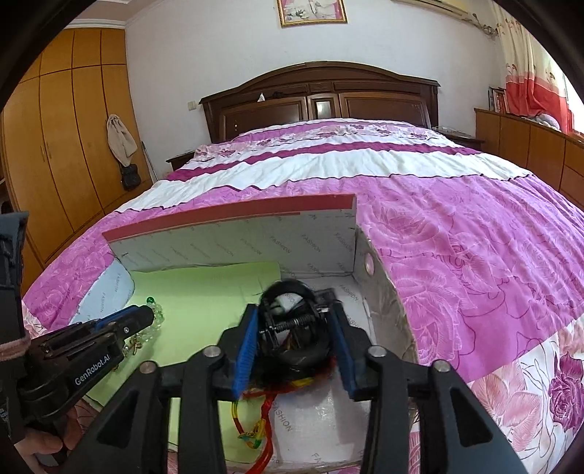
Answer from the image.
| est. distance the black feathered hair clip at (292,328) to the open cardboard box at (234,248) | 11 centimetres |
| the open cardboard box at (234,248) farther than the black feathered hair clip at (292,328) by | 9 centimetres |
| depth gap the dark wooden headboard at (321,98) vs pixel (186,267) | 121 centimetres |
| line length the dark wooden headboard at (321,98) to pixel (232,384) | 186 centimetres |
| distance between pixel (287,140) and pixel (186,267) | 103 centimetres |
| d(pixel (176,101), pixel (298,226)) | 225 centimetres |
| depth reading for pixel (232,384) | 6 centimetres |
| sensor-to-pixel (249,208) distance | 16 centimetres |
